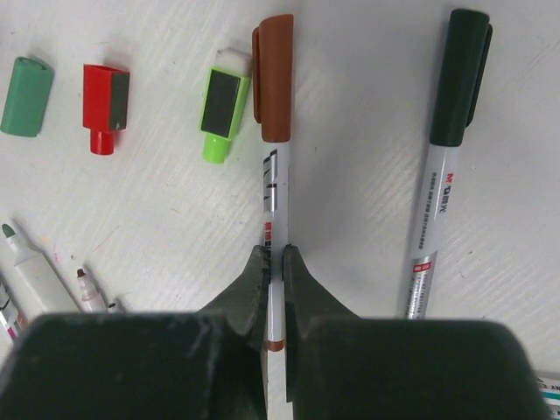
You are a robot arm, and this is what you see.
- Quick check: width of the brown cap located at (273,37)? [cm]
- 1.4 cm
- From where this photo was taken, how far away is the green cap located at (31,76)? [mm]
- 132 mm
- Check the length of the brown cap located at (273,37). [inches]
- 1.6 in
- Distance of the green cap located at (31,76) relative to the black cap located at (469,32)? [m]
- 0.159 m
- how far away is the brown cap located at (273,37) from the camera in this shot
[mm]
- 114 mm
